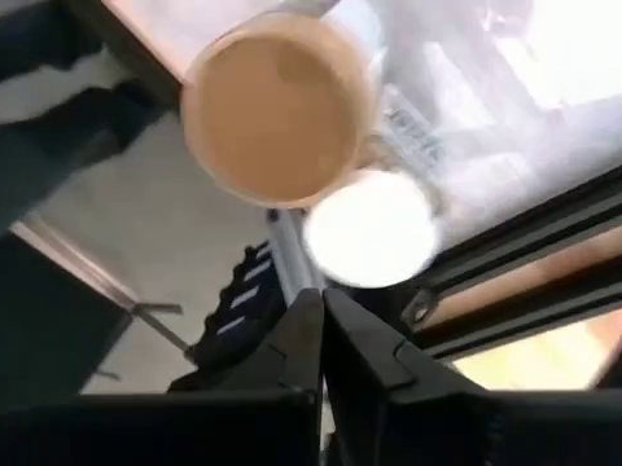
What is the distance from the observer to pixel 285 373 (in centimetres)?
6.2

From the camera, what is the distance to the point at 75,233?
4.808 feet

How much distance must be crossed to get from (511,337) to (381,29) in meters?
0.207

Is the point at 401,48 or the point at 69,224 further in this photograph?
the point at 69,224

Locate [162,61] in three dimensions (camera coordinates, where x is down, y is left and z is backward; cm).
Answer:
(-10.0, 8.7, -23.8)

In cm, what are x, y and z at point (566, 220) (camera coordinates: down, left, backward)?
(-0.6, -13.5, -23.1)

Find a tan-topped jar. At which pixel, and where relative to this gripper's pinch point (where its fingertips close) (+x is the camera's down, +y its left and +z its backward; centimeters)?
(280, 110), offset (-5.7, 1.2, -2.0)

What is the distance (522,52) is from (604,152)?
0.224 ft

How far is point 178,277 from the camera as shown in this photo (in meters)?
1.484

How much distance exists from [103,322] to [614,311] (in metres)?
1.662

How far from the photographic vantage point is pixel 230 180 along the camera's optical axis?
0.140 metres

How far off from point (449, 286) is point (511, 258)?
0.133ft

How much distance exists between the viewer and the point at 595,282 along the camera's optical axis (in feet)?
0.813

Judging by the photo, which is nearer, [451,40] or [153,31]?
[451,40]

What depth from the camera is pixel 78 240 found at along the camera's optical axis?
58.36 inches

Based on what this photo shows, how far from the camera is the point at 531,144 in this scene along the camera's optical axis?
225 millimetres

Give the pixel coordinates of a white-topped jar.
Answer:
[372,227]

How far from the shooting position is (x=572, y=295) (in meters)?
0.254
